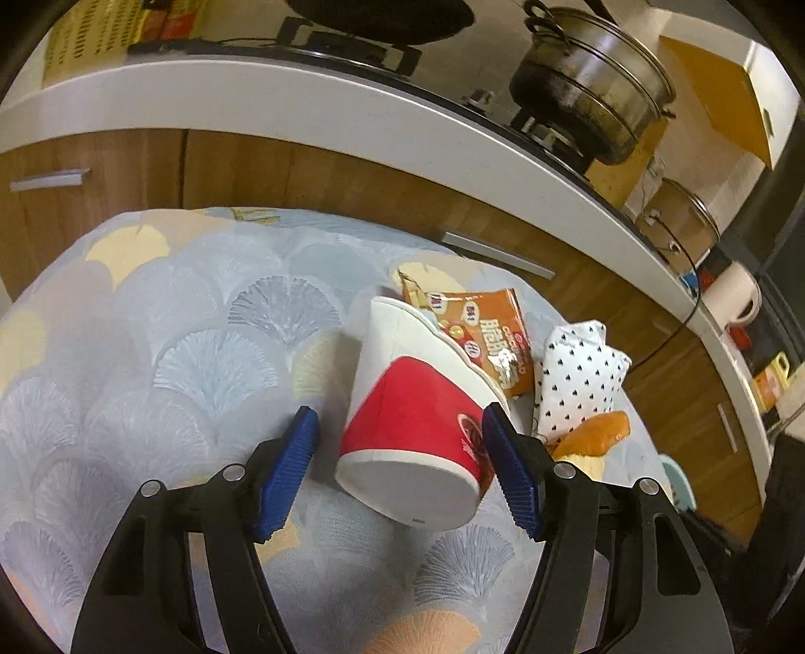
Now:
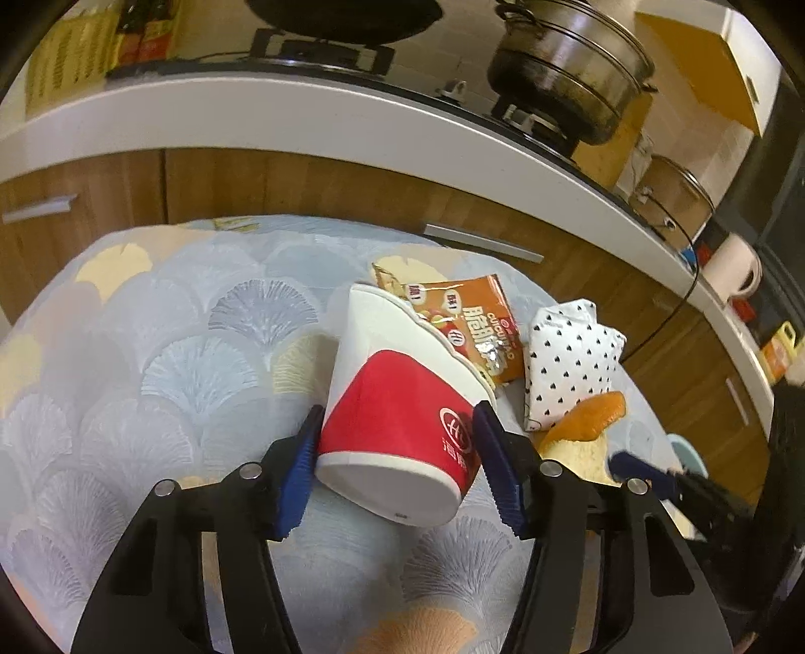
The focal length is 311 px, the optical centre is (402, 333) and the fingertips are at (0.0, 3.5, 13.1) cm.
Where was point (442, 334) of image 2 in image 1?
[459, 346]
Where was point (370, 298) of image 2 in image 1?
[392, 310]
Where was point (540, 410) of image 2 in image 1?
[548, 425]
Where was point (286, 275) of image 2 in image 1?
[309, 273]
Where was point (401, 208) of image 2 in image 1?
[421, 213]
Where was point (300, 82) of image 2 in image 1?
[326, 75]
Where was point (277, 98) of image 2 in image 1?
[307, 90]
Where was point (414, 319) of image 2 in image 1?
[433, 332]
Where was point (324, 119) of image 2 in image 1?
[353, 117]
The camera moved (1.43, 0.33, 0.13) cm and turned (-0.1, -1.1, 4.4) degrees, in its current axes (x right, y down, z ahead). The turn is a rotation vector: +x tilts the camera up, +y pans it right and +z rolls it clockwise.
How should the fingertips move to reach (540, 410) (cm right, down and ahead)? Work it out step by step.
Same point in image 1: (548, 425)
Lens distortion: too large to triangulate
Depth by eye ≈ 15.7 cm
Right of the camera ≈ 7.7 cm
Down from the camera ≈ 4.3 cm
Offset = (right, down, depth) − fingertips = (7.7, 4.3, 15.7) − (0.0, 3.5, 13.1) = (7.7, 0.8, 2.6) cm
Between the fingers? no
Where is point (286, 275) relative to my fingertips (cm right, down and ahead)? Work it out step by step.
Same point in image 1: (309, 273)
Lens distortion: too large to triangulate
Depth by eye ≈ 16.3 cm
Right of the camera ≈ -6.5 cm
Down from the camera ≈ -3.2 cm
Offset = (right, down, depth) − fingertips = (-6.5, -3.2, 16.3) − (0.0, 3.5, 13.1) = (-6.5, -6.7, 3.2) cm
Between the fingers? no
